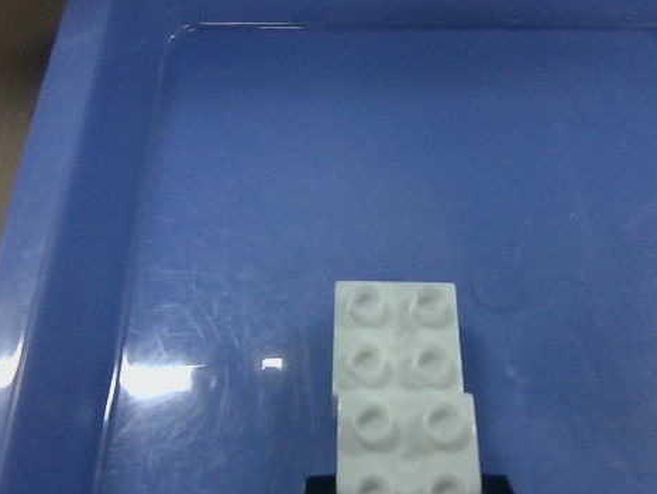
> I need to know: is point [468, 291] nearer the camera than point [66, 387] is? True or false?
False.
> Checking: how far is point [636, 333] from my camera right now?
18.3 cm.
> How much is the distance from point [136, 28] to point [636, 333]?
19.0 cm.
